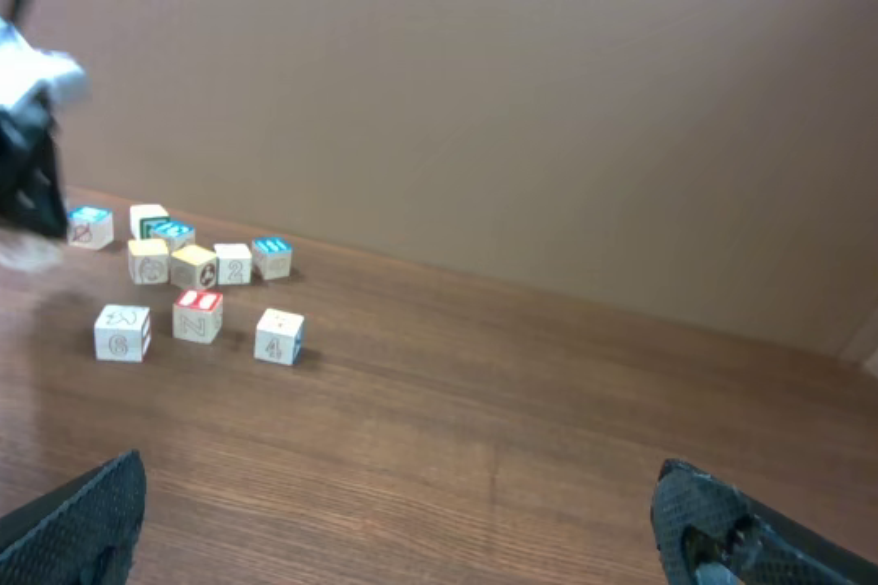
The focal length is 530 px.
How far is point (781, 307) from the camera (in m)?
0.62
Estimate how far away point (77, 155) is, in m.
0.62
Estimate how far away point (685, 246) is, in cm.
59.9
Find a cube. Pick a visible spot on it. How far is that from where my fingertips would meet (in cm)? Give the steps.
Where the fingertips would meet: at (398, 484), depth ≈ 9.5 cm
Cube: at (121, 325), depth ≈ 36.2 cm
Ahead = object depth - fingertip depth = 36.2 - 9.5 = 26.7 cm
Right of the fingertips ≈ -19.2 cm
Down from the fingertips ≈ -1.1 cm
Total distance = √(ahead² + right² + down²) = √(26.7² + (-19.2)² + (-1.1)²) = 32.9 cm
